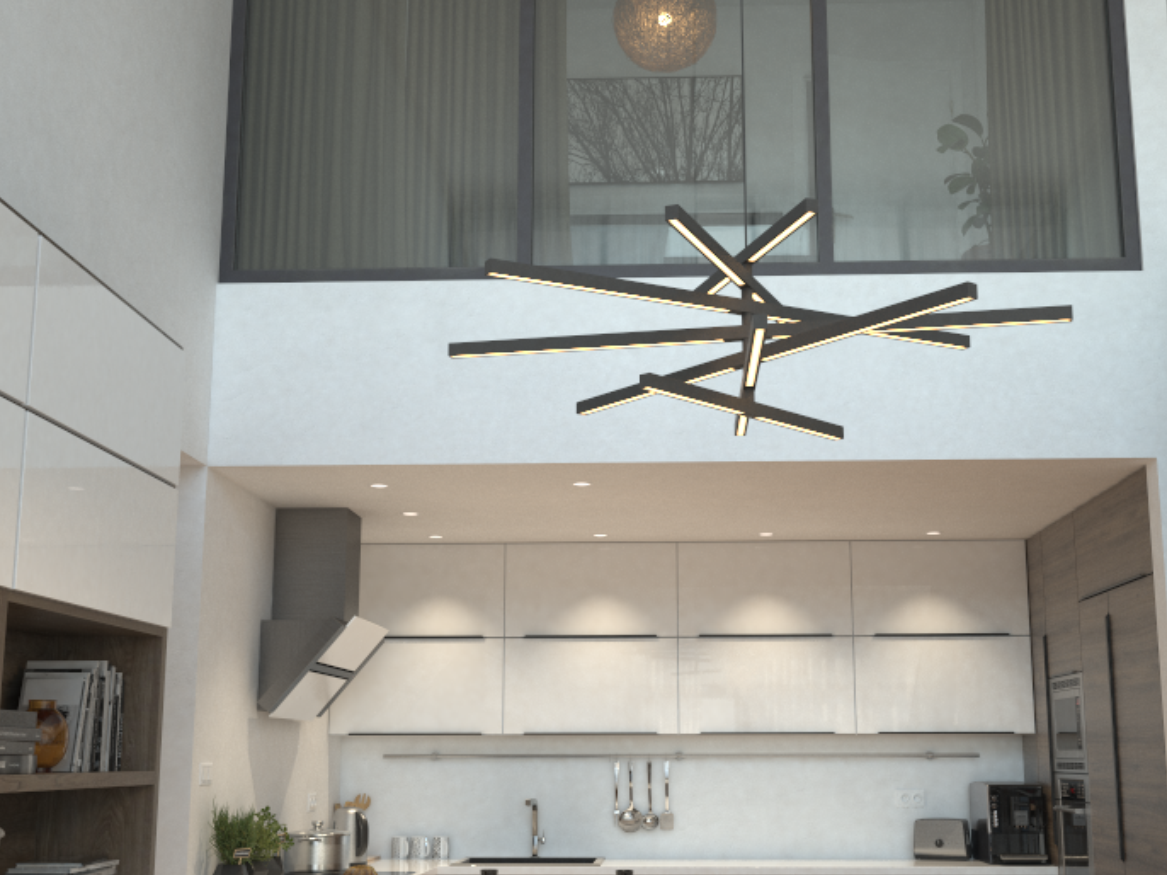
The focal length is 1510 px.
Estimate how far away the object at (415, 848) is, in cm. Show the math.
Endpoints: (390, 848), (449, 848)
Actual span ~ 29.5 cm
Span in the image = 449 - 390 = 59 px
Distance from the camera = focal length * actual span / span in the image = 1510 * 29.5 / 59 = 755.0 cm
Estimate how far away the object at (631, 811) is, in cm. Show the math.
Endpoints: (649, 759), (649, 830)
Actual span ~ 35.6 cm
Span in the image = 830 - 759 = 71 px
Distance from the camera = focal length * actual span / span in the image = 1510 * 35.6 / 71 = 757.1 cm
